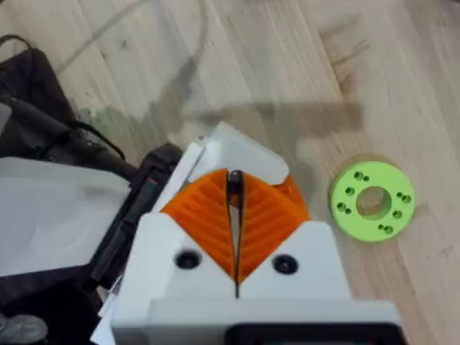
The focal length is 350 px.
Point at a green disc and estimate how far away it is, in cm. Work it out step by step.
Location: (373, 228)
Endpoints: (329, 201), (413, 201)
Size in pixels = 413 - 329 = 84 px
Real size ≈ 9.2 cm
Distance = focal length * real size / size in pixels = 350 * 9.2 / 84 = 38.3 cm
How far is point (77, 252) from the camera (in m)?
0.193
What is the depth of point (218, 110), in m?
0.394
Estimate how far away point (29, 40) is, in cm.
39.4
